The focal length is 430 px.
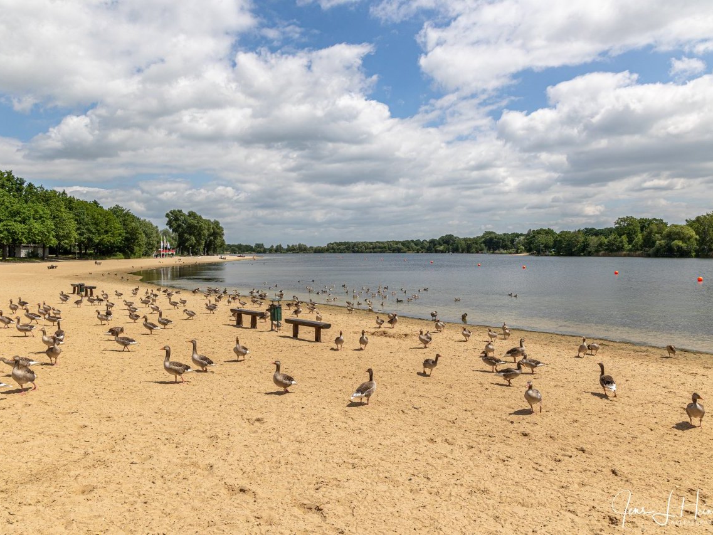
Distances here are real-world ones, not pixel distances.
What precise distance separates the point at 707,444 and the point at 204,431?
10.5m

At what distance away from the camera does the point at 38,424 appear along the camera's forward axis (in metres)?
8.46

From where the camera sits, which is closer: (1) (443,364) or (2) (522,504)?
(2) (522,504)

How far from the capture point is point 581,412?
36.6 ft

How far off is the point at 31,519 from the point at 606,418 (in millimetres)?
11557

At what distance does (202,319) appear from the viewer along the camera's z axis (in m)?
25.0

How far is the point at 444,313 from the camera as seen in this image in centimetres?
3375

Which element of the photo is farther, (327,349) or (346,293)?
(346,293)

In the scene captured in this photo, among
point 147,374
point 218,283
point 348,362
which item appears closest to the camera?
point 147,374

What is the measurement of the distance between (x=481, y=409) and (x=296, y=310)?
1781cm

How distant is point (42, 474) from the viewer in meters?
6.64

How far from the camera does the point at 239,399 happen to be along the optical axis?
1072 cm

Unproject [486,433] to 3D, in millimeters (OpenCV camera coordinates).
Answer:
(2793, 3589, 9402)

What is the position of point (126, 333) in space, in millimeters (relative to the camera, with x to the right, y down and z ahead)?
(-10146, 2926, 18985)

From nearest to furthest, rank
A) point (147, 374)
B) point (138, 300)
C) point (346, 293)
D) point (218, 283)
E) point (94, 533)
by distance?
point (94, 533) < point (147, 374) < point (138, 300) < point (346, 293) < point (218, 283)

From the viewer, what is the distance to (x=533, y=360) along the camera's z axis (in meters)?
15.7

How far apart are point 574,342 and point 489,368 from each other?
8735 mm

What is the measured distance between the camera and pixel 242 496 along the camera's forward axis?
644 cm

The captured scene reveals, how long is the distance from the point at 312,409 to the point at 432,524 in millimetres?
4735

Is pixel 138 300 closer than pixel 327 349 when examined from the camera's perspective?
No

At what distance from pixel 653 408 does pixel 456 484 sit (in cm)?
762

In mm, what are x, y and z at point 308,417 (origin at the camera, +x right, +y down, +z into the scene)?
(-1077, 3381, 9744)

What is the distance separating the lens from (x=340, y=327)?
2414 centimetres
